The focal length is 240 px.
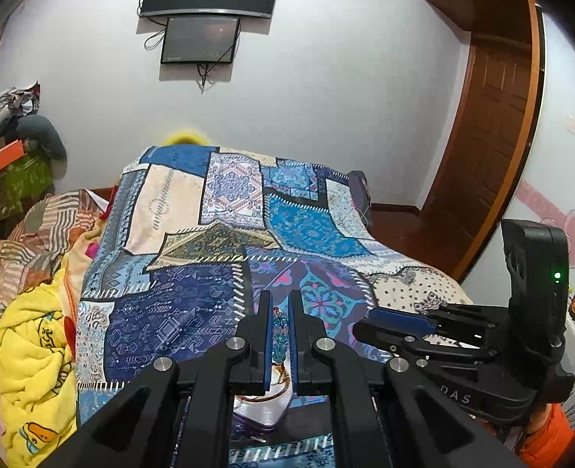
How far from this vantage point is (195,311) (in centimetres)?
26.1

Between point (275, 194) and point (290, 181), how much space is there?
89 millimetres

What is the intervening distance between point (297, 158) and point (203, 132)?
642 millimetres

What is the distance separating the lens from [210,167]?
0.679m

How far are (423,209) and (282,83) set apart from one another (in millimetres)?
1729

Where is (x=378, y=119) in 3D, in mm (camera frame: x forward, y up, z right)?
(1501, 835, 668)

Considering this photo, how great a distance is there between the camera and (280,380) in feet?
0.675

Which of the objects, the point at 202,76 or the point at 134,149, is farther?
the point at 134,149

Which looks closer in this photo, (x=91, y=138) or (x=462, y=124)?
(x=91, y=138)

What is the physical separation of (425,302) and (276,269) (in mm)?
274

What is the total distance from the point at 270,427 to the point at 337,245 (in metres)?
0.491

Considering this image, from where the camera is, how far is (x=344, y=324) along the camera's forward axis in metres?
0.308

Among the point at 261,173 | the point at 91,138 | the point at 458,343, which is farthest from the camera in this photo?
the point at 91,138

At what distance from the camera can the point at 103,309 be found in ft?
0.859

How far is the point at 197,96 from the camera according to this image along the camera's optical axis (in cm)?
111.5

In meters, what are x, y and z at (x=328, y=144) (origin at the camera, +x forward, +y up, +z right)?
(1.535, 0.618, 0.285)

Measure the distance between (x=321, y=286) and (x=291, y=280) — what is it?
4.8 cm

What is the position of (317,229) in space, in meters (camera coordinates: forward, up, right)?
(0.661, 0.013, 0.083)

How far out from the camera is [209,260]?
0.342m

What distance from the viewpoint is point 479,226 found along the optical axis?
1.387 metres

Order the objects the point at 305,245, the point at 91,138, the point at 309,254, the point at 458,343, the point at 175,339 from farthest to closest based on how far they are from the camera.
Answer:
1. the point at 91,138
2. the point at 305,245
3. the point at 309,254
4. the point at 458,343
5. the point at 175,339

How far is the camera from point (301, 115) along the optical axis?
4.464 feet

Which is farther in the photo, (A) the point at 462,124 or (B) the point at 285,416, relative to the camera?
(A) the point at 462,124
